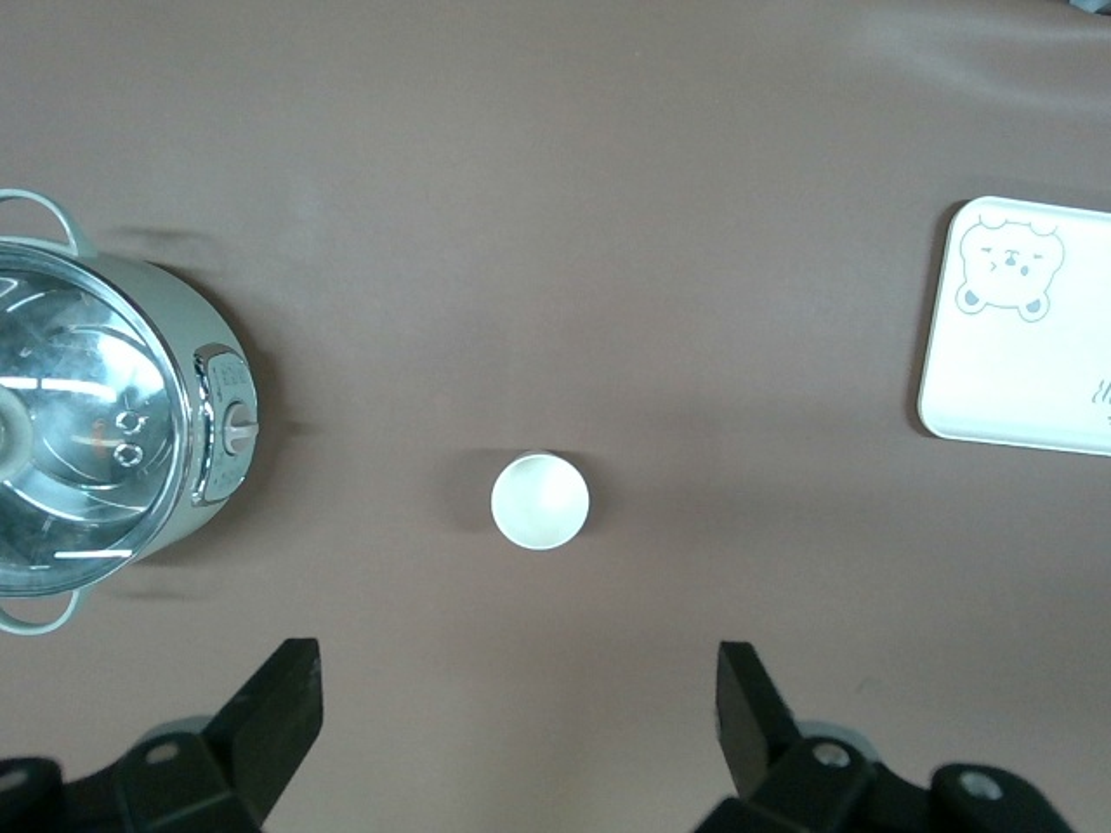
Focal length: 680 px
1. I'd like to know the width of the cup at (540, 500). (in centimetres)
7.8 cm
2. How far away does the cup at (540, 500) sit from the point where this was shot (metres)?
0.534 m
